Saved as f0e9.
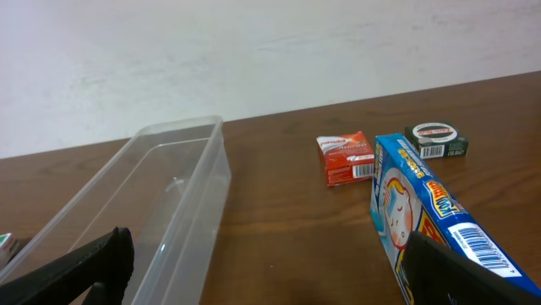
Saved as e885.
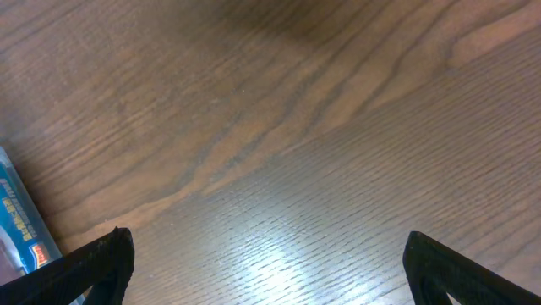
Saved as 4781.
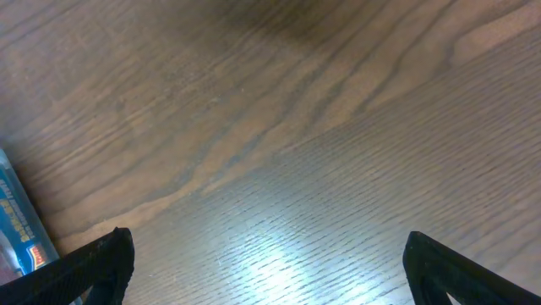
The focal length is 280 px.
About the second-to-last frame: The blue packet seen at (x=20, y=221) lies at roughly 23.9 cm from the camera.
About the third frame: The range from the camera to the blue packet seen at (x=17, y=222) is 23.6 cm.
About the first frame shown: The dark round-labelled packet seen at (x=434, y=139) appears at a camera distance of 37.6 cm.
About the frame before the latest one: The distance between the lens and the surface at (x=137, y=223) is 24.9 cm.
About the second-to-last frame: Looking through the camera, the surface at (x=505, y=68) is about 20.0 cm away.
